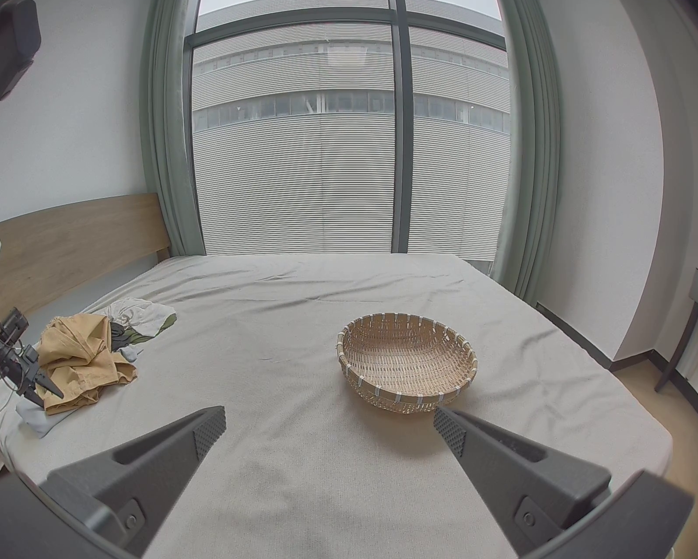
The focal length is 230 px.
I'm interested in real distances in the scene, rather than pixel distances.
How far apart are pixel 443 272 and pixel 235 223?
4.372ft

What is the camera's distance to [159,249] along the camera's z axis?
1225mm

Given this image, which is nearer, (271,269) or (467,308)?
(467,308)

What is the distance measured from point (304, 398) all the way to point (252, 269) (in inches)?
33.82

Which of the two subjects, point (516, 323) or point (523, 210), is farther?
point (523, 210)

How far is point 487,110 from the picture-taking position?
1.154m

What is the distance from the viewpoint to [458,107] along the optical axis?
1164 mm

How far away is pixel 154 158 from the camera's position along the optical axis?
107.7 centimetres

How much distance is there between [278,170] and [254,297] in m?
0.964

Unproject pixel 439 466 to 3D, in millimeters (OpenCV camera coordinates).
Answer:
(139, 268, 257)

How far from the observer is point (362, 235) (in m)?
1.519

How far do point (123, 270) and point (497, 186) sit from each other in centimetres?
237.7

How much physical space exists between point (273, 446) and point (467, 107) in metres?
1.819

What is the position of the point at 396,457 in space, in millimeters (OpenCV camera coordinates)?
(76, 260, 276)

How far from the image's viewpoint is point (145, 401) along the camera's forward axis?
321 millimetres

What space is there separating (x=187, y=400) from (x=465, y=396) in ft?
1.811

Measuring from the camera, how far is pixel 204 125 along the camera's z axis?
3.948ft

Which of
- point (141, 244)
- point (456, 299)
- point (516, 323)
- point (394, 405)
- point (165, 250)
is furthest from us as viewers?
point (165, 250)

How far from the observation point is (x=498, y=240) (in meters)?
1.396

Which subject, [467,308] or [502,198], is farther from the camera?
[502,198]

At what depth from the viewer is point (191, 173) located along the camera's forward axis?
1.254 meters

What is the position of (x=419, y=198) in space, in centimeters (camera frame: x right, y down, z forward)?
(43.8, -50.2, 136.1)

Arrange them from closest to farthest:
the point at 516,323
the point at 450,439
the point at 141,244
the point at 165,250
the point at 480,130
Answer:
1. the point at 450,439
2. the point at 516,323
3. the point at 141,244
4. the point at 480,130
5. the point at 165,250
